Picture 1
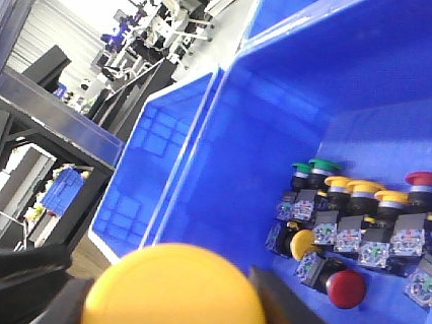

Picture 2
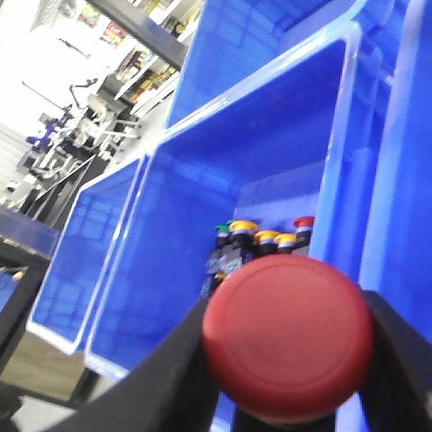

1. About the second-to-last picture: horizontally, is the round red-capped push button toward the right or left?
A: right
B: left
A
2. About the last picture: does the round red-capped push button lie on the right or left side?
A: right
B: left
A
